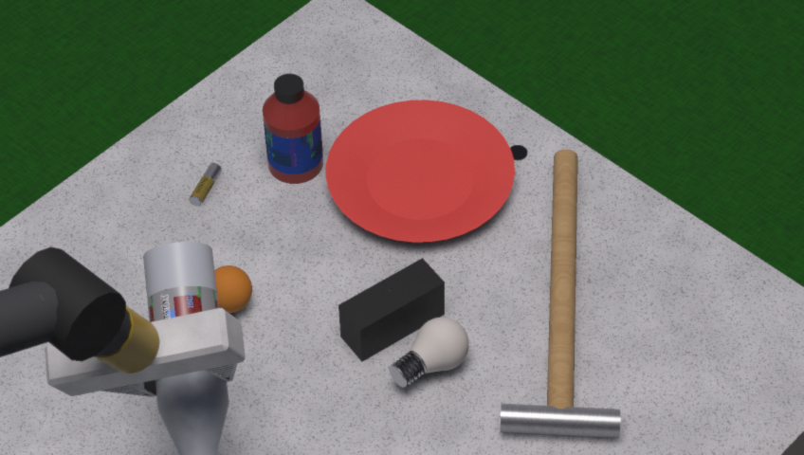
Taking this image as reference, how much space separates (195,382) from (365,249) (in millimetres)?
379

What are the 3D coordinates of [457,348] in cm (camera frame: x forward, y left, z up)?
(183.4, -5.2, -11.4)

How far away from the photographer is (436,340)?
183.1 cm

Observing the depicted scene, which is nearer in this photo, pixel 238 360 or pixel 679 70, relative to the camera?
pixel 238 360

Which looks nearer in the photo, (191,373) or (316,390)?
(191,373)

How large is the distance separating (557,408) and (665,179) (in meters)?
1.117

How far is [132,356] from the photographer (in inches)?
58.68

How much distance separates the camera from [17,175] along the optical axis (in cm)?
289.7

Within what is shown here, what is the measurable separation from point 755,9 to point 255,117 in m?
1.262

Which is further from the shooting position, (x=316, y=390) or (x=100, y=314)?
(x=316, y=390)

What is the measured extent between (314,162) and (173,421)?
45.6 cm

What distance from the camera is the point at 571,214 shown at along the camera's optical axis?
6.419 feet

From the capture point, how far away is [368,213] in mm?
1977

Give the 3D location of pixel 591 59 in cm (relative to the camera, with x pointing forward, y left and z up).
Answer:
(303.0, -29.4, 26.1)

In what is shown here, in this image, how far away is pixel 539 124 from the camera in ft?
6.783

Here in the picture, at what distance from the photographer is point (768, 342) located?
1.881 m

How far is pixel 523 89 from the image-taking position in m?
2.992

